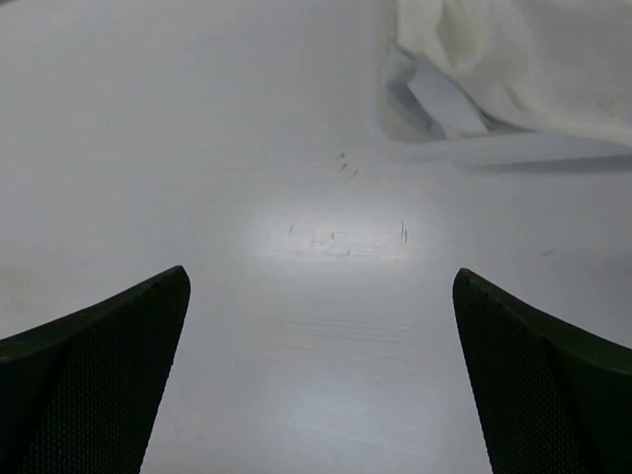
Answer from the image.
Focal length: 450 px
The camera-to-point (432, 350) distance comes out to 39.6 cm.
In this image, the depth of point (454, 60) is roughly 28.0 cm.
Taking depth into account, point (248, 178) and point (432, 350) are 25.7 cm apart.
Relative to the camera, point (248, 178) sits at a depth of 49.0 cm.
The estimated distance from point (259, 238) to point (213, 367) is 15.6 cm.
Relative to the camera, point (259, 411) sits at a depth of 48.1 cm.
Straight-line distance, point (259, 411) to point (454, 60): 38.7 cm.
